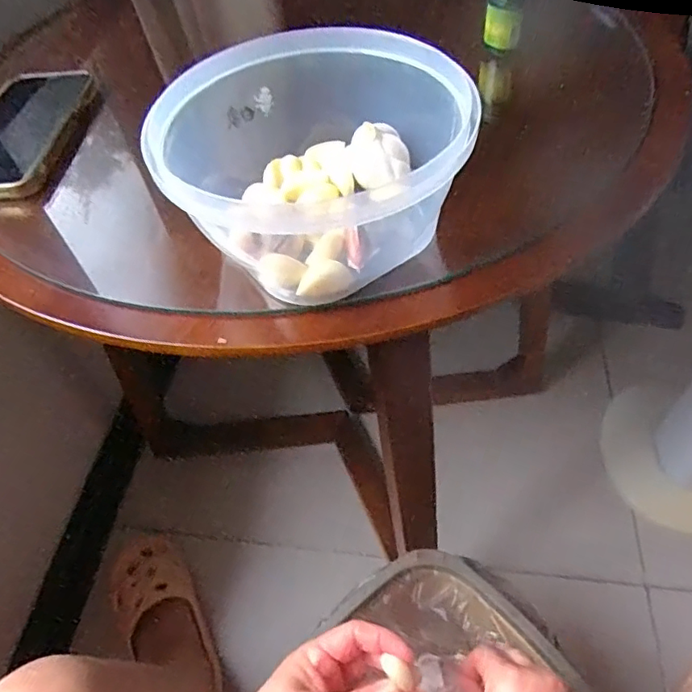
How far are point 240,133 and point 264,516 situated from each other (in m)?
0.677

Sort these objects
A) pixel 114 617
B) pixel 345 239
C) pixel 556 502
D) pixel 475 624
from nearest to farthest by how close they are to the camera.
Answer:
pixel 345 239, pixel 475 624, pixel 114 617, pixel 556 502

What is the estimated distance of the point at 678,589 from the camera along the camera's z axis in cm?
73.1

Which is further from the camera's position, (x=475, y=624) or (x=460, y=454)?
(x=460, y=454)

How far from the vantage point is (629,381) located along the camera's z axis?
0.931 meters

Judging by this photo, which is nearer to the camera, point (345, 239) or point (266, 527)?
point (345, 239)

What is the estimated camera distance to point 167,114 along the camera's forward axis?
278 mm

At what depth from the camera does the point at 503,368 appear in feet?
2.968

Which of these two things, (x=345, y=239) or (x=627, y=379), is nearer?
(x=345, y=239)

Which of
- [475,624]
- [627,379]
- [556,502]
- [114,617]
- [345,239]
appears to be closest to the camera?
[345,239]

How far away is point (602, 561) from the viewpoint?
2.545 feet

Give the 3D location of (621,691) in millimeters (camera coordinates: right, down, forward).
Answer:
(344, 432, 684)

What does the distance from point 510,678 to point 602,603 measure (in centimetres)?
51.1

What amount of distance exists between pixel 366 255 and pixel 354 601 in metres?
0.352

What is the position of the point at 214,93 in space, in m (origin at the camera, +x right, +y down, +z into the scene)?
(-0.073, -0.139, 0.302)

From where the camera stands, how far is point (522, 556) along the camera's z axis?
31.42 inches

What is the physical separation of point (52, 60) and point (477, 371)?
703mm

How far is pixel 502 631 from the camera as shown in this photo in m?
0.484

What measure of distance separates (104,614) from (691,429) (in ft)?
2.703

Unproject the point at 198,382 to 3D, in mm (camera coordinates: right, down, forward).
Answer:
(-251, 62, 929)

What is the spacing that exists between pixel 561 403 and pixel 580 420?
0.039 meters

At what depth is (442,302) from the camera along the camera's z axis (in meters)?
0.289

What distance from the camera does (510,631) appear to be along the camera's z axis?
0.479m
